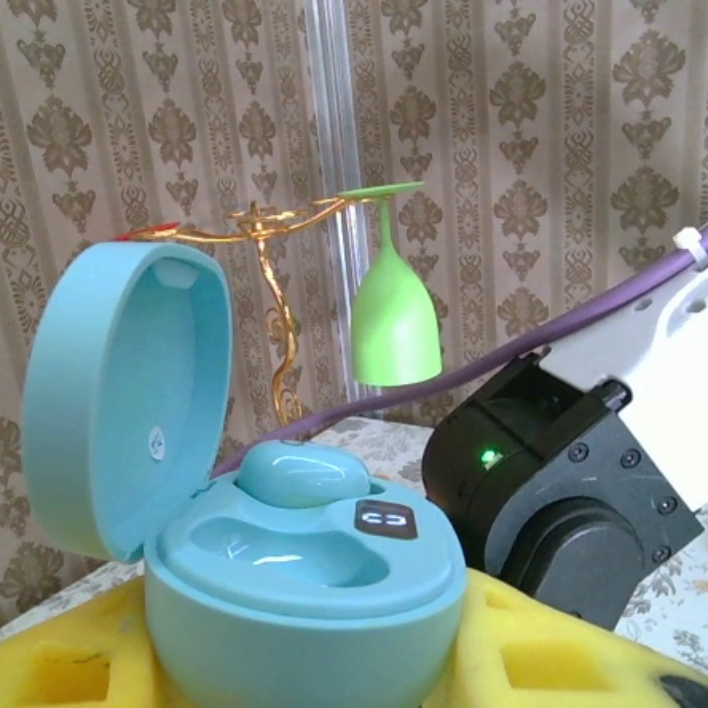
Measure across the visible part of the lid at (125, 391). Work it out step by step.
Actual span ≈ 3.6 cm
Endpoints: (100, 558), (149, 242)
Span in pixels = √((149 − 100)² + (558 − 242)²) = 320 px
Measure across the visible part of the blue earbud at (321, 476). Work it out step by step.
Actual span ≈ 2.0 cm
Endpoints: (240, 471), (369, 480)
Span in pixels = √((369 − 240)² + (480 − 471)²) = 129 px
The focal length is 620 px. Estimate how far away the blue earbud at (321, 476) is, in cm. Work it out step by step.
Depth = focal length × actual span / span in pixels = 620 × 2.0 / 129 = 9.6 cm
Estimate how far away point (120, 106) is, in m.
0.646
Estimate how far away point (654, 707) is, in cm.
5.6
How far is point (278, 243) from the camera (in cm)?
85.0
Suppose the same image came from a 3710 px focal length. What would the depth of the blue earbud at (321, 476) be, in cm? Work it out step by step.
Depth = focal length × actual span / span in pixels = 3710 × 2.0 / 129 = 57.5 cm
